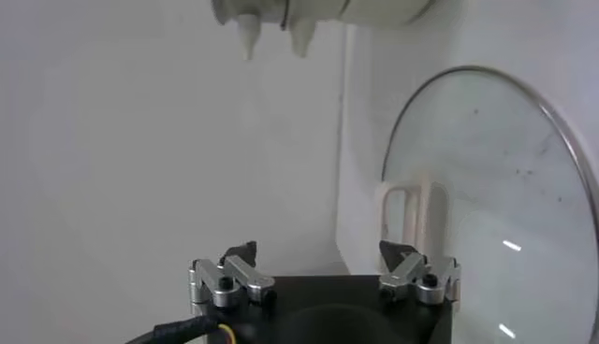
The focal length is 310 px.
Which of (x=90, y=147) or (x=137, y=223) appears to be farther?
(x=137, y=223)

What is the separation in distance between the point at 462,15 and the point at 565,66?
0.111 meters

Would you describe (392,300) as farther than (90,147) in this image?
No

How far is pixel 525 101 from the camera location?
0.209 metres

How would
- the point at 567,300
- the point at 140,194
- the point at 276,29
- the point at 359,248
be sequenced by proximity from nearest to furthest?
the point at 567,300 → the point at 359,248 → the point at 276,29 → the point at 140,194

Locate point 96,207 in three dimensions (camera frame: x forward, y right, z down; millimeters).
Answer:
(641, -432, 68)

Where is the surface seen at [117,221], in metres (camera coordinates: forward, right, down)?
(0.653, -0.396, 0.099)

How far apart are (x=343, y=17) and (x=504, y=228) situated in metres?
0.245

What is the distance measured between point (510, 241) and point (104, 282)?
0.782 meters

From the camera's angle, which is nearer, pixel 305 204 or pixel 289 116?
pixel 289 116

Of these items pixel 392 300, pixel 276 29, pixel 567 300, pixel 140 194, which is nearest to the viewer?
pixel 392 300

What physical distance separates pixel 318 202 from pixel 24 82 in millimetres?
615

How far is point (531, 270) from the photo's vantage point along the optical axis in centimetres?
20.7

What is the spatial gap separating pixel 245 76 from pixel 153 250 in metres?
0.432

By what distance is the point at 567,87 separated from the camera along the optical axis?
0.183m

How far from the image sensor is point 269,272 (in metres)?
0.727

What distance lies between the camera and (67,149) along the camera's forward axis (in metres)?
0.605

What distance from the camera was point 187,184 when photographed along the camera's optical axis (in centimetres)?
65.0

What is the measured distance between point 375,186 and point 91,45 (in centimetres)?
57.2

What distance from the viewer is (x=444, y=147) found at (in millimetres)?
298

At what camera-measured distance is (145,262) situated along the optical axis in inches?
26.95

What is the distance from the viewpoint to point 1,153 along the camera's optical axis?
23.36 inches

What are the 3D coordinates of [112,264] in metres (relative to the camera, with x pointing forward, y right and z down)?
(0.677, -0.422, 0.198)
